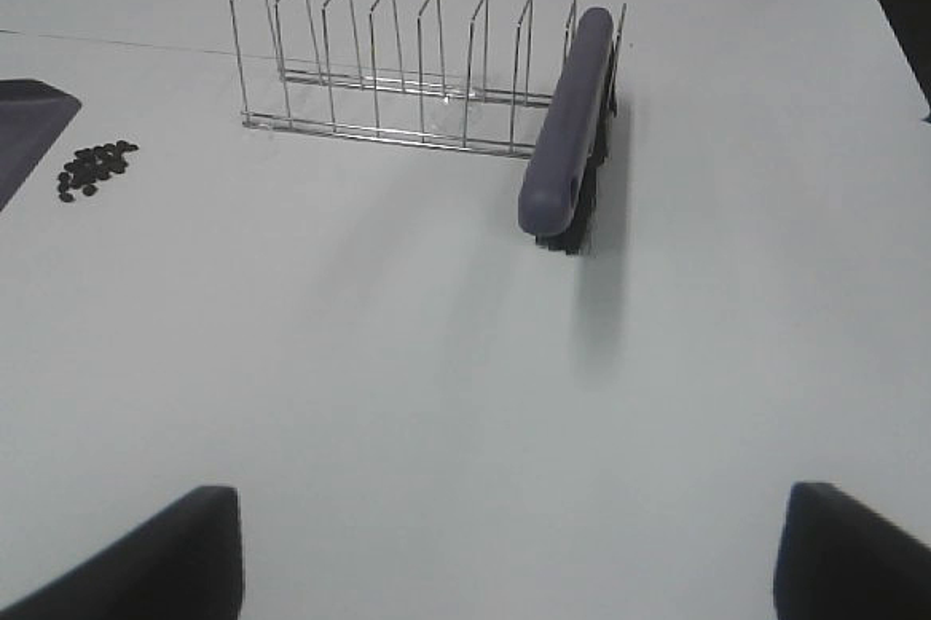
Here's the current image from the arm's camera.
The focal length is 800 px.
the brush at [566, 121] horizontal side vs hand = right
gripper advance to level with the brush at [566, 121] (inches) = 14.4
